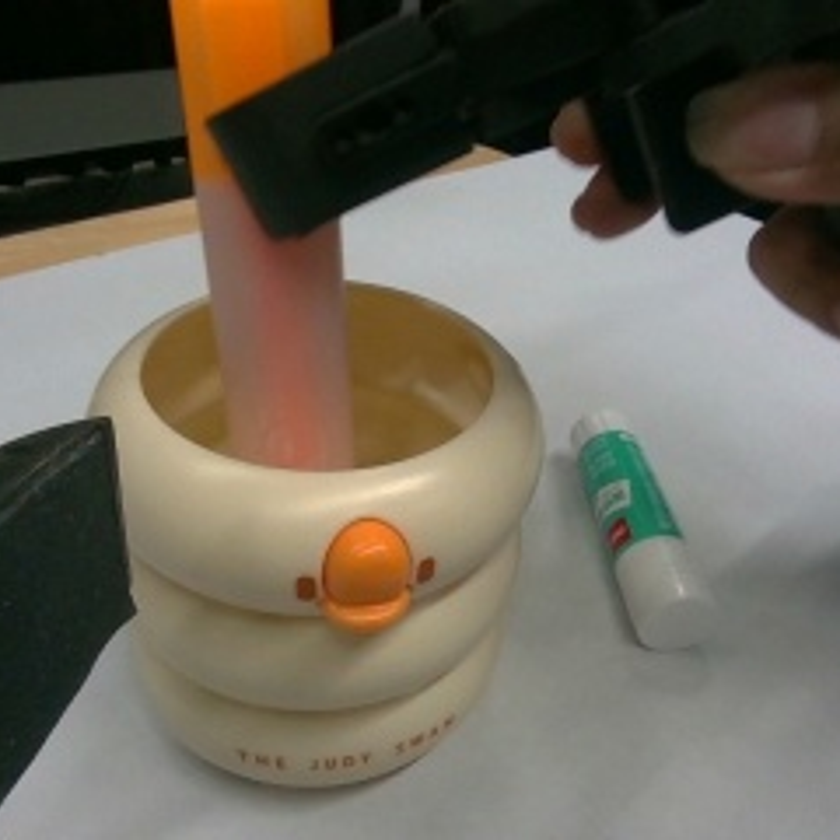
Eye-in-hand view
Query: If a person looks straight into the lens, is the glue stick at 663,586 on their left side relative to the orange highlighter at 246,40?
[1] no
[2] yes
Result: [2] yes
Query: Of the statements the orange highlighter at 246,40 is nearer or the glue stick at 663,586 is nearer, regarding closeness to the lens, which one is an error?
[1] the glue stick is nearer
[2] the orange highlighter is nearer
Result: [1] the glue stick is nearer
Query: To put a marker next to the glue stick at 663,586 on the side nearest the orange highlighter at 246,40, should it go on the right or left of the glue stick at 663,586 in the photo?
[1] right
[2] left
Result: [2] left
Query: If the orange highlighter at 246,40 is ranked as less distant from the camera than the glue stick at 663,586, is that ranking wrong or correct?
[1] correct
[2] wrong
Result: [1] correct
